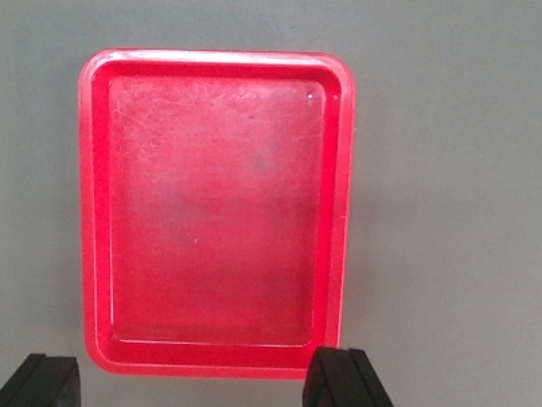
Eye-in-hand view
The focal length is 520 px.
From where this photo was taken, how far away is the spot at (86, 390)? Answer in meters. 0.569 m
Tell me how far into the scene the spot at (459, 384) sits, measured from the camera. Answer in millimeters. 594 mm
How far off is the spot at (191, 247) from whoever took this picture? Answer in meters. 0.543 m
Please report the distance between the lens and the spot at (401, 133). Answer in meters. 0.539 m
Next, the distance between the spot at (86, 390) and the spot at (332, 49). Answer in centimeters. 45.4 cm
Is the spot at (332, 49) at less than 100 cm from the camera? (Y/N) Y
